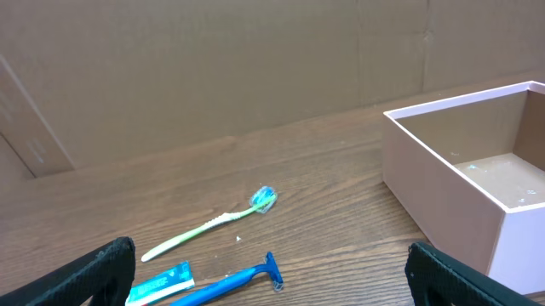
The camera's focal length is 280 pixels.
claw alignment to the green toothpaste tube	left 10.8cm and down 18.2cm
the green toothbrush left-right offset from the gripper axis	left 1.3cm
forward end effector travel left to the green toothpaste tube	13.4cm
